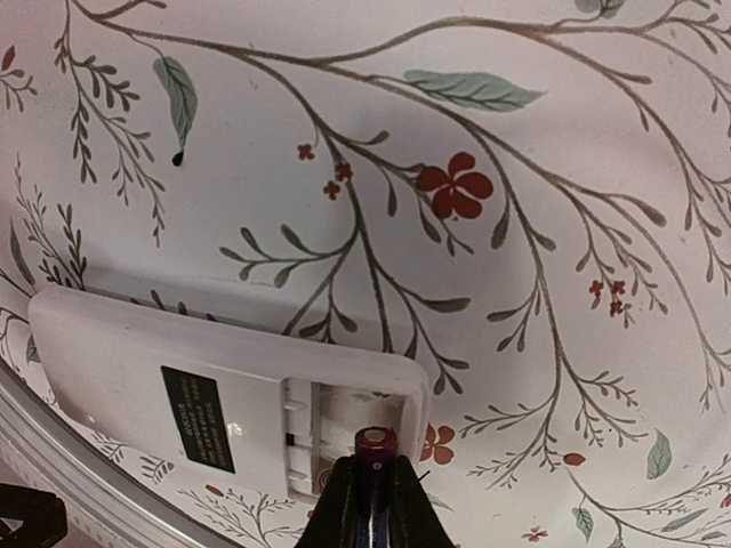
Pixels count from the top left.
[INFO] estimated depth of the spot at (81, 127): 3.6 in.
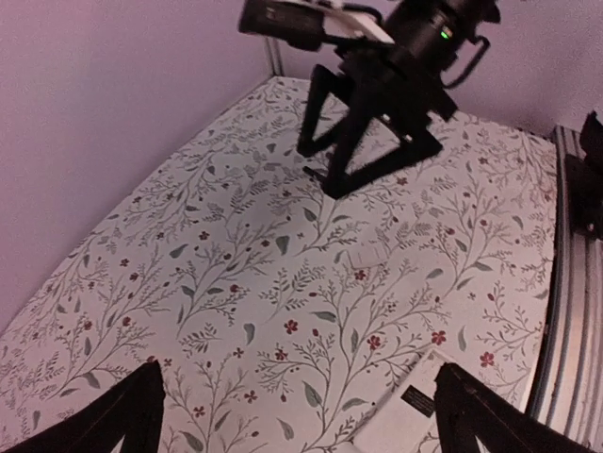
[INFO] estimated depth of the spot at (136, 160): 22.8 in.
